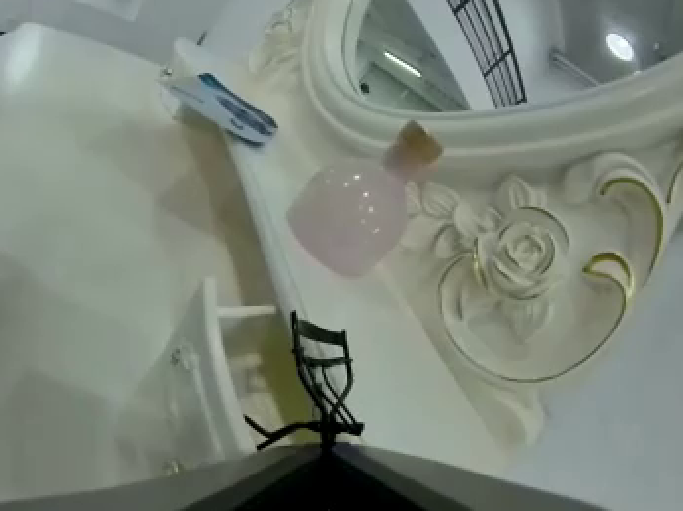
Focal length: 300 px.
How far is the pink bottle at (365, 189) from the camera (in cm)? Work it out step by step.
True size ≈ 6.3 cm
Endpoints: (337, 162), (403, 227)
Size in the image = sqrt((403 - 337)^2 + (227 - 162)^2) = 93 px
Distance from the camera = focal length * true size / size in the image = 300 * 6.3 / 93 = 20.3 cm
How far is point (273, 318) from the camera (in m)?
0.16
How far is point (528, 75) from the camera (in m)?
3.41
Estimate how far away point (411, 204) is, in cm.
25.5
